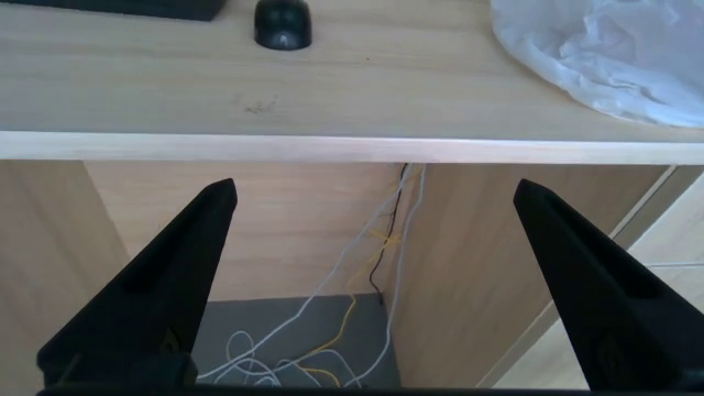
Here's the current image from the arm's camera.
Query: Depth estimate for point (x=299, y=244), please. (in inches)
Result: around 38.6 in
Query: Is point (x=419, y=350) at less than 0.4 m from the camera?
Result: no
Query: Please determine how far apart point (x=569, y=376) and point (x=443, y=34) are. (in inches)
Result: around 23.7 in
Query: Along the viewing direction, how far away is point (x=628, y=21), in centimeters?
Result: around 26.0 cm
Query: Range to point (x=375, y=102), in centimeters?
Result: around 24.9 cm
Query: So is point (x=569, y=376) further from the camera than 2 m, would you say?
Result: no
